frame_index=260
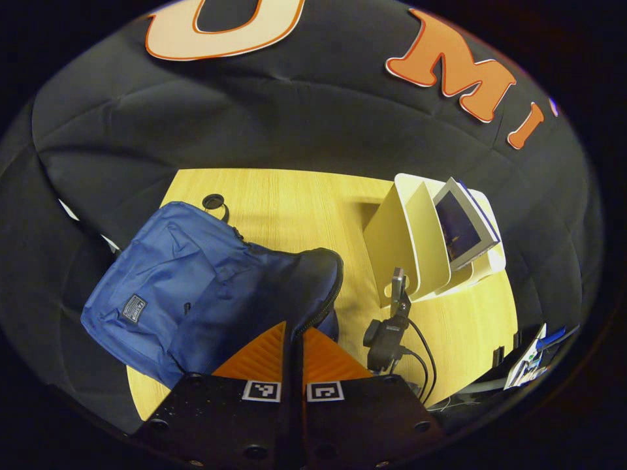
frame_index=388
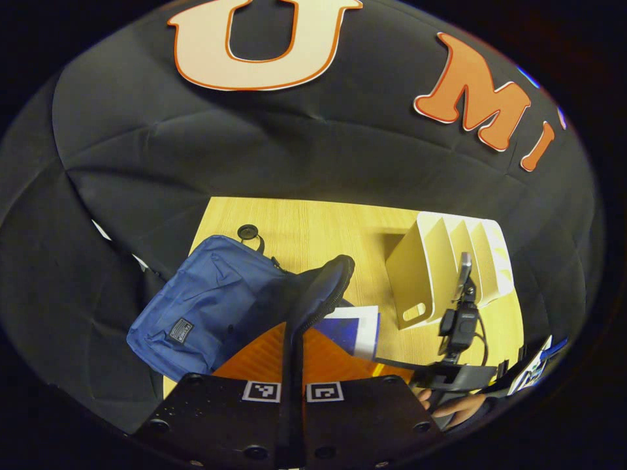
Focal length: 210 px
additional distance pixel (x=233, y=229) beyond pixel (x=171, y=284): 259 mm.
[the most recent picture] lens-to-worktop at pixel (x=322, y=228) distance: 601 mm.
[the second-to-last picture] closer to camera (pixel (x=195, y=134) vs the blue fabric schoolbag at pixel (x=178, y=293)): The blue fabric schoolbag at pixel (x=178, y=293).
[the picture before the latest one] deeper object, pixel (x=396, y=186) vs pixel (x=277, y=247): Pixel (x=277, y=247).
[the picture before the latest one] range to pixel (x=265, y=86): 299 mm.
